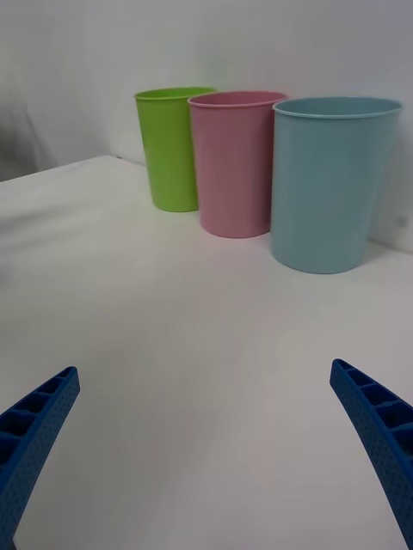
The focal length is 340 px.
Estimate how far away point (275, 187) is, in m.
0.492
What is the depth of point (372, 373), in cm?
35.4
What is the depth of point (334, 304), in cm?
44.8
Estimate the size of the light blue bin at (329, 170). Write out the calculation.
Physical size ~ 26.4 cm
Edges: (334, 272), (338, 96)
Apparent size = sqrt((338 - 334)**2 + (272 - 96)**2) = 176 px
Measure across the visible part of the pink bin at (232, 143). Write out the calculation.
Physical size ~ 26.7 cm
Edges: (237, 91), (237, 236)
Apparent size = 236 - 91 = 145 px
